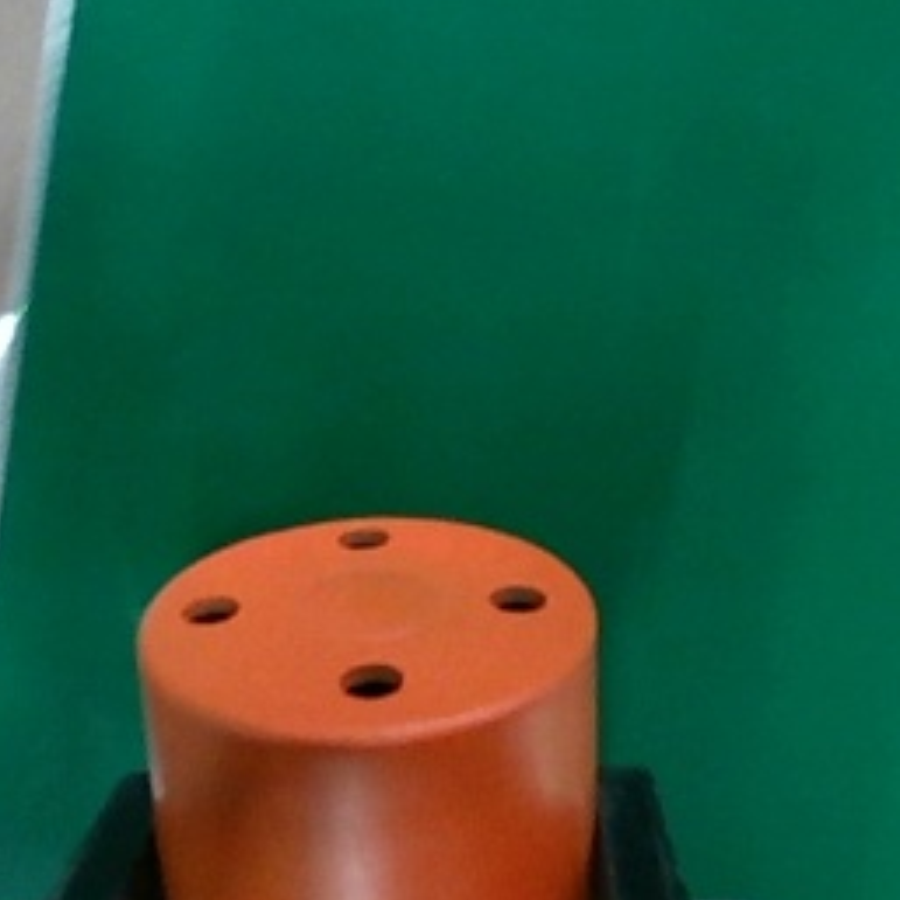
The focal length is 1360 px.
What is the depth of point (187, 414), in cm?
16.9
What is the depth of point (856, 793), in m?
0.197
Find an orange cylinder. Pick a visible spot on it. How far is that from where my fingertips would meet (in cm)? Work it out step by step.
Where the fingertips would meet: pixel (388, 843), depth ~ 16.4 cm
Orange cylinder: pixel (365, 684), depth ~ 12.9 cm
Forward = object depth - fingertip depth = 12.9 - 16.4 = -3.5 cm
Right of the fingertips ~ 0.0 cm
Down from the fingertips ~ -2.8 cm
Straight-line distance = sqrt(forward**2 + right**2 + down**2) = sqrt((-3.5)**2 + 0.0**2 + (-2.8)**2) = 4.5 cm
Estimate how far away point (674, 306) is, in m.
0.180
